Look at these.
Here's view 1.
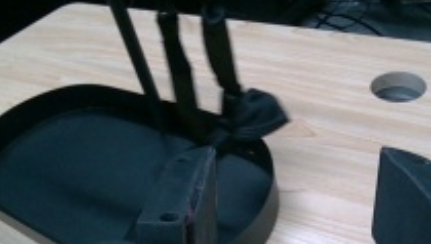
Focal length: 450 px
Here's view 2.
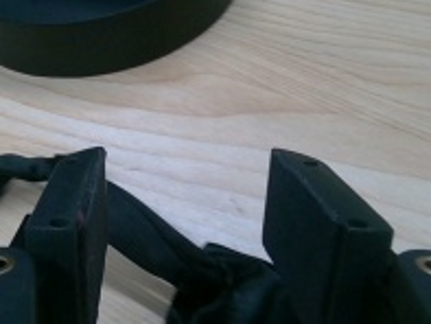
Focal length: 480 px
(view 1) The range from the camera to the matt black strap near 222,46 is 272 millimeters.
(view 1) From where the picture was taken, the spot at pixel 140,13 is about 662 millimeters away.
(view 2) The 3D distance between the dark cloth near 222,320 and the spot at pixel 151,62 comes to 120 millimeters.
